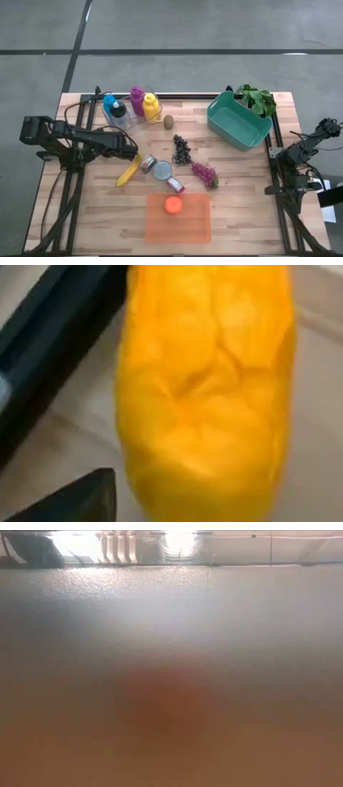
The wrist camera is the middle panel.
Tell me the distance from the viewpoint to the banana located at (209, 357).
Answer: The depth is 11.6 centimeters.
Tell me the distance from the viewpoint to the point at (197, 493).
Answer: The depth is 10.9 centimeters.
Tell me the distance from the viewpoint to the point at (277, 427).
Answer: The depth is 11.6 centimeters.
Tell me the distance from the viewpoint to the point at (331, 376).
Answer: The depth is 16.1 centimeters.
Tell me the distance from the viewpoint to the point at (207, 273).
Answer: The depth is 12.4 centimeters.
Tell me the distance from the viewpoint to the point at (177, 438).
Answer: The depth is 11.1 centimeters.
